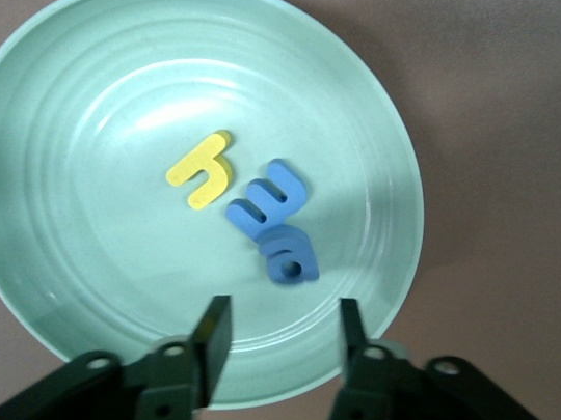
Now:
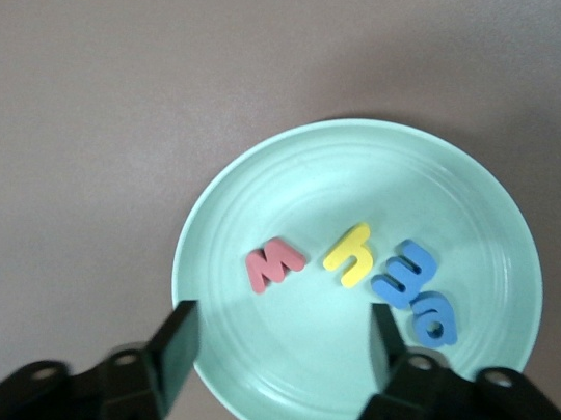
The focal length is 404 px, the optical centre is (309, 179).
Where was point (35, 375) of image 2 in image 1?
on the gripper
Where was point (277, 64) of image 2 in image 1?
out of view
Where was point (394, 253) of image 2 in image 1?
[258, 174]
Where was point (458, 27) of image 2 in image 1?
out of view
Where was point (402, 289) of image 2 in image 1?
[263, 220]
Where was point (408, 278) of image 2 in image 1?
[270, 206]
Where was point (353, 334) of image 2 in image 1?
[205, 267]
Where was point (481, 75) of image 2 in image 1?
out of view
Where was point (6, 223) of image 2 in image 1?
out of view
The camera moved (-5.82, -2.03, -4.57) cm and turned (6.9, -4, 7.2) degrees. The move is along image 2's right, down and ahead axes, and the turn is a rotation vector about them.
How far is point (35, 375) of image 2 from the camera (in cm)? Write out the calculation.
Same point in image 1: it moves with the camera, so can't triangulate
Depth by eye ≈ 10.1 cm
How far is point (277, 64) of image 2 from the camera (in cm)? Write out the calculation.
Same point in image 1: out of view, so can't triangulate
Depth by eye ≈ 22.7 cm
